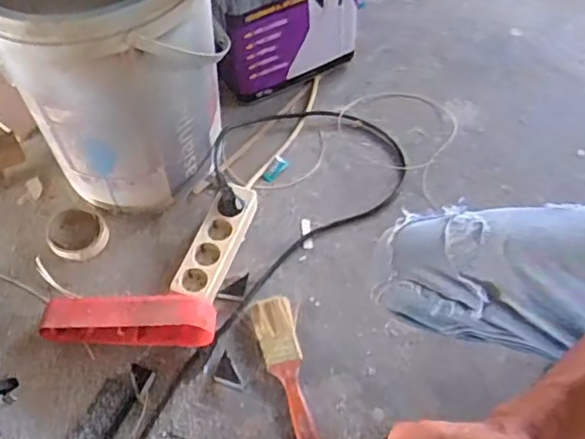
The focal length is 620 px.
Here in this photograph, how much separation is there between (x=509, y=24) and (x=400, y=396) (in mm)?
700

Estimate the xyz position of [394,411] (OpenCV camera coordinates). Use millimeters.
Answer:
(124, 236, 772)

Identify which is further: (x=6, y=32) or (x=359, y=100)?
(x=359, y=100)

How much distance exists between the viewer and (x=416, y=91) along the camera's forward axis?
3.481 ft

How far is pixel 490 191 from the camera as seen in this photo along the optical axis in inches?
37.39

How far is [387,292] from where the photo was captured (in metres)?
0.657

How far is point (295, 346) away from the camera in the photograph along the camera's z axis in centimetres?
79.7

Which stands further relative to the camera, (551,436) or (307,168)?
(307,168)

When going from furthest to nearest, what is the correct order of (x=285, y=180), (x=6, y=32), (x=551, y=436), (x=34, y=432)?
(x=285, y=180) → (x=34, y=432) → (x=6, y=32) → (x=551, y=436)

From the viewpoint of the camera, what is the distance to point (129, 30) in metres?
0.655

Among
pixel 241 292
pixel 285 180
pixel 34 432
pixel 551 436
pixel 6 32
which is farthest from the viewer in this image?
pixel 285 180

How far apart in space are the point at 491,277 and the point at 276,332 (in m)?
0.300

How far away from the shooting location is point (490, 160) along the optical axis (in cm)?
97.7

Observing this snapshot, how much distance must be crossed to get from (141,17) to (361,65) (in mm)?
525

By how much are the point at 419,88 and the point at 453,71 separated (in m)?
0.069

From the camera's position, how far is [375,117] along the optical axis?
1030 mm

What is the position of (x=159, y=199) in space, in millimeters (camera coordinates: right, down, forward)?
(-202, -31, 919)

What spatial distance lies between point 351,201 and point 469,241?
0.326m

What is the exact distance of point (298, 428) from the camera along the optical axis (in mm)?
742

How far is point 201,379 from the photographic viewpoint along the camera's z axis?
2.570ft

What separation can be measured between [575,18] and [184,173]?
29.01 inches

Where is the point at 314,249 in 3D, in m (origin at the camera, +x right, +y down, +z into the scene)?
(0.029, 0.044, 0.884)

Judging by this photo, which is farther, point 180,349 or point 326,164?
point 326,164
